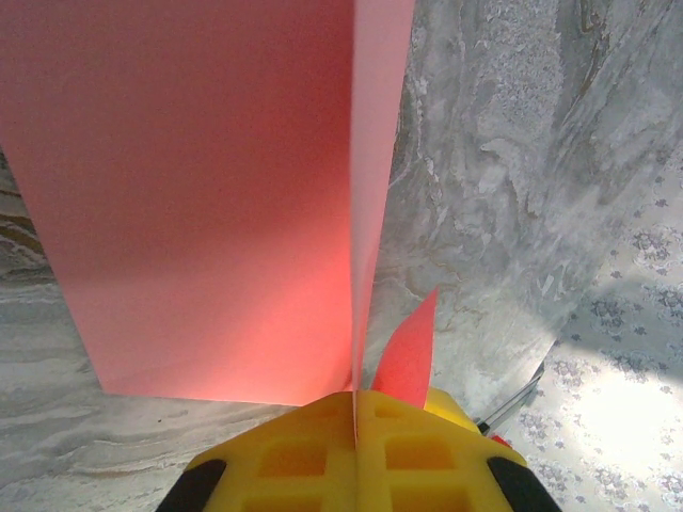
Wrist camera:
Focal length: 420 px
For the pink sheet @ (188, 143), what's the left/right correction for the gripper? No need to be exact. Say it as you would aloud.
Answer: Thirty-four millimetres to the left.
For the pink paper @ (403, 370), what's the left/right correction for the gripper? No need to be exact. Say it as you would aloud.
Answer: Twenty millimetres to the right.
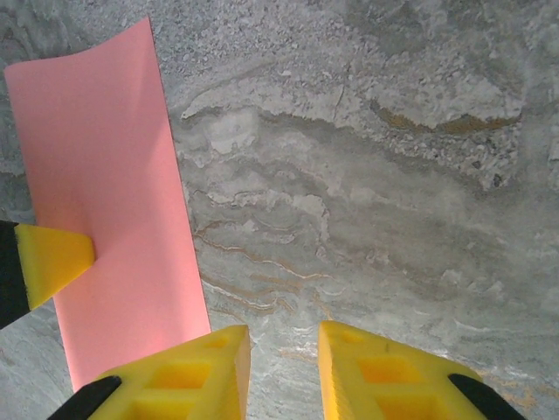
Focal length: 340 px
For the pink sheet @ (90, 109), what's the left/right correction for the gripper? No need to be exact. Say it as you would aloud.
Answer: Ninety-nine millimetres to the left.
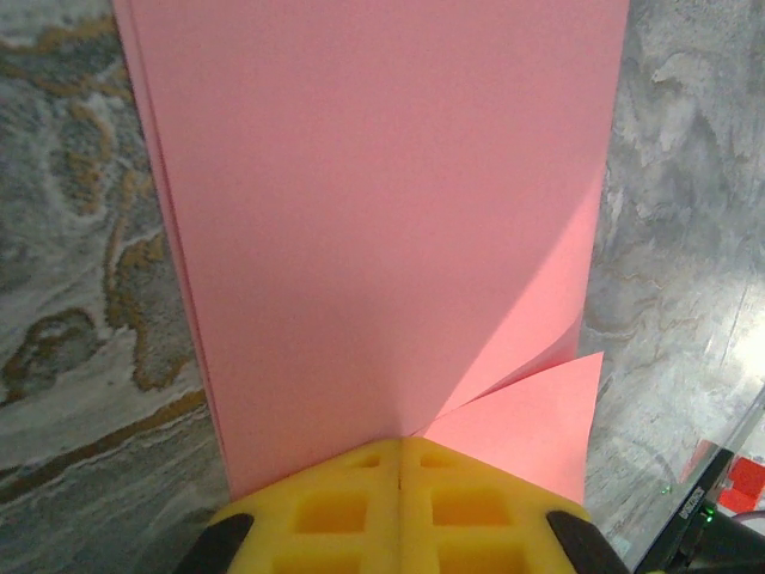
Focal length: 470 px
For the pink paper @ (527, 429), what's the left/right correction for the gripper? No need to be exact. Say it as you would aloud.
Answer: Thirty-seven millimetres to the right.
